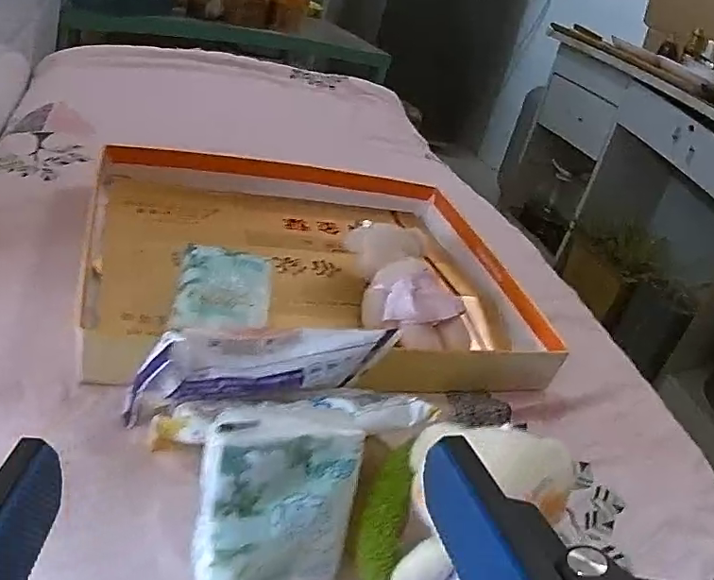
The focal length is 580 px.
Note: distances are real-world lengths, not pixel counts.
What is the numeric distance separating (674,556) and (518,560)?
0.288 m

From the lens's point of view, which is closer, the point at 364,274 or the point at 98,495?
the point at 98,495

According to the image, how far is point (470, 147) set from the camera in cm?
278.9

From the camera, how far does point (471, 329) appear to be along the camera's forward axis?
0.397 meters

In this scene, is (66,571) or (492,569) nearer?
(492,569)

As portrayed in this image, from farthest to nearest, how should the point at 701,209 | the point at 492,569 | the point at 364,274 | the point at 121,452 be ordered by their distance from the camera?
the point at 701,209, the point at 364,274, the point at 121,452, the point at 492,569

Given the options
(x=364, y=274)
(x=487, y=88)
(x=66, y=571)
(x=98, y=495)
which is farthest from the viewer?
(x=487, y=88)

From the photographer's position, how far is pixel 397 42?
2307mm

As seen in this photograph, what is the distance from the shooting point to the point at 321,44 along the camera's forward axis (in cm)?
131.8

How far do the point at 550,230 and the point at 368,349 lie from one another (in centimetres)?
166.6

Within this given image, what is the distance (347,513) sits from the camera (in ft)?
0.664

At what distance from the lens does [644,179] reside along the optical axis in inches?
63.07

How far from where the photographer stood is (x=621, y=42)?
1.428 m

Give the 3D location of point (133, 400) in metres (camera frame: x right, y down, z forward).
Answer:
(-0.099, 0.051, 0.243)

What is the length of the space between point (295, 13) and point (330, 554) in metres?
1.348

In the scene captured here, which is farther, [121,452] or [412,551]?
[121,452]

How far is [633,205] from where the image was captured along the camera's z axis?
1636mm

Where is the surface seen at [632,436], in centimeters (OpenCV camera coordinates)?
(19.7, 10.0, 36.6)

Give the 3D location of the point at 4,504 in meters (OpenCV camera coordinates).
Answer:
(-0.057, 0.036, 0.078)

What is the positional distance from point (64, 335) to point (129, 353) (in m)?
0.053

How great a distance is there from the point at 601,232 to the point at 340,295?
146.5cm

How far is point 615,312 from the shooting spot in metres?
1.501

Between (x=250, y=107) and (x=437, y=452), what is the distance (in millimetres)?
655
